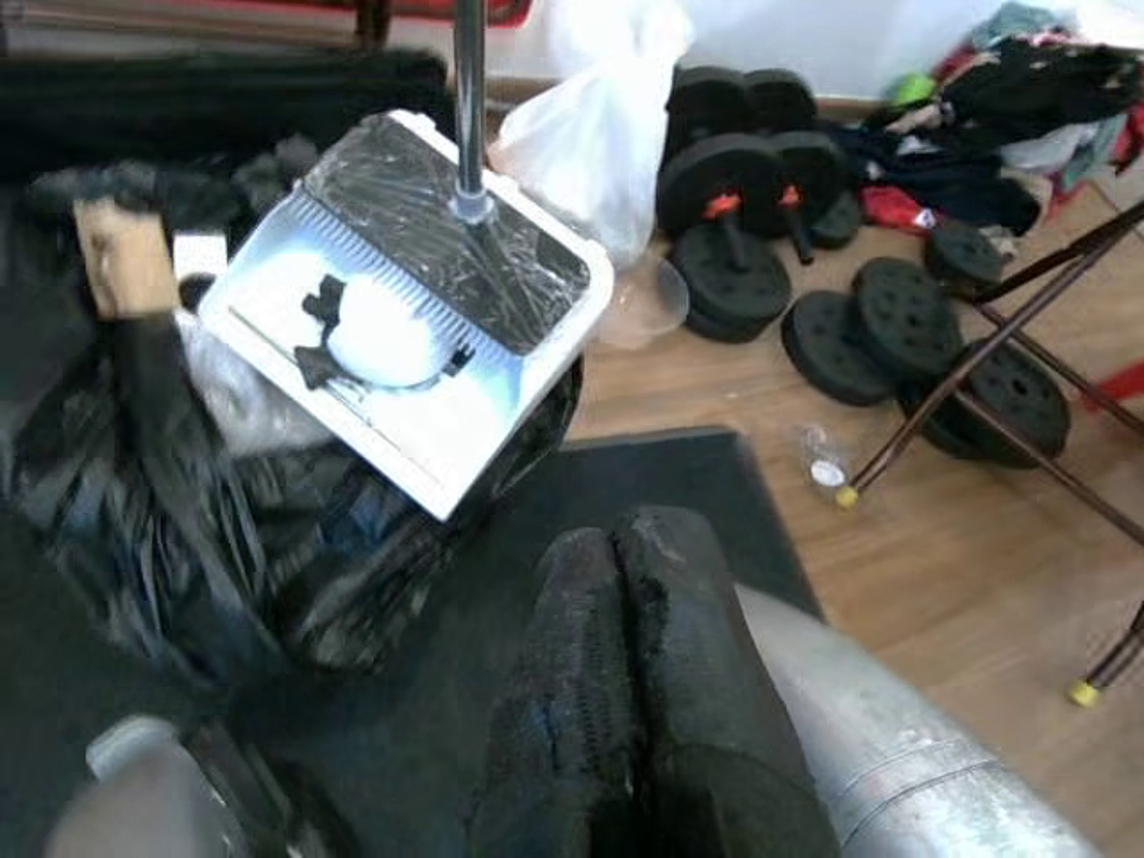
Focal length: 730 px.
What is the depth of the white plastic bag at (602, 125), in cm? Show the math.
Real size: about 21.2 cm
Endpoints: (517, 108), (664, 138)
Size in the image = sqrt((664 - 517)^2 + (138 - 108)^2) = 150 px
Depth = focal length * real size / size in the image = 730 * 21.2 / 150 = 103.2 cm
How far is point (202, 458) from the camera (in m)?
0.57
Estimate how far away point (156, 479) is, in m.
0.55
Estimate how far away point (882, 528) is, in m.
1.05
